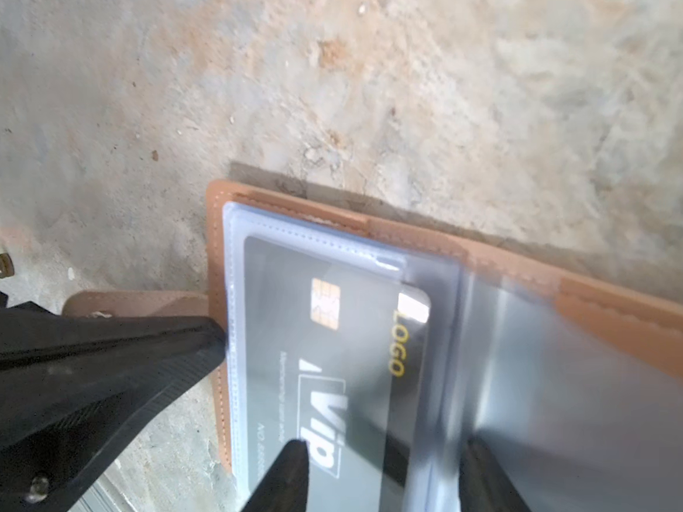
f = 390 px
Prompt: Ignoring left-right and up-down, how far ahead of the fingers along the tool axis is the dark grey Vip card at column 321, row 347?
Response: 2.5cm along the approach axis.

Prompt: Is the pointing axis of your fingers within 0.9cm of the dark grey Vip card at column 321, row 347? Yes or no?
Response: No

